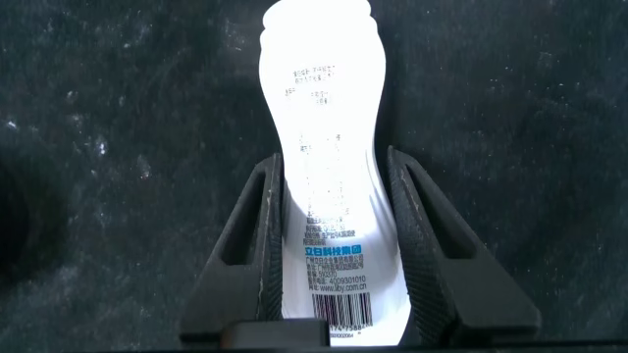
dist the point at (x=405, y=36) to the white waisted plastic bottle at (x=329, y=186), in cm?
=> 6.9 centimetres
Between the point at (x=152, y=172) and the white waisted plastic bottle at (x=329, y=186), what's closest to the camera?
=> the white waisted plastic bottle at (x=329, y=186)
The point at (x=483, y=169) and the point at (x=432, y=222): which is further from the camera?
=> the point at (x=483, y=169)
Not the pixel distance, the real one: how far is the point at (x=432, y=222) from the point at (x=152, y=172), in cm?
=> 10.4 centimetres
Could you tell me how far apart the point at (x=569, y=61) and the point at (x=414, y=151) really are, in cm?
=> 7.2 centimetres
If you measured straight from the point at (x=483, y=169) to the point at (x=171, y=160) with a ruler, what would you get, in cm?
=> 12.6 centimetres
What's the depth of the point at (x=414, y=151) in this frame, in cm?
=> 12.7 centimetres
